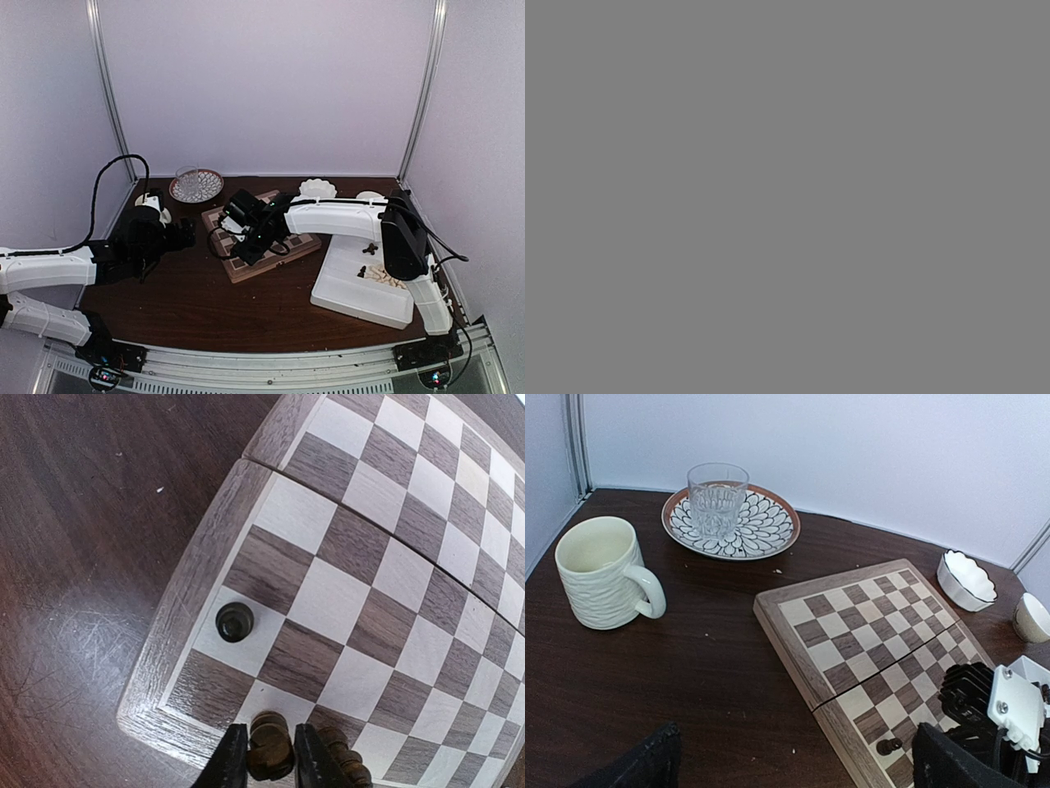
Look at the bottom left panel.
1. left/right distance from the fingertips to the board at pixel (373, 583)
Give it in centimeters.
About 4.8 centimeters right, I think.
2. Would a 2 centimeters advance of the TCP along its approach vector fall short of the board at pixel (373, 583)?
yes
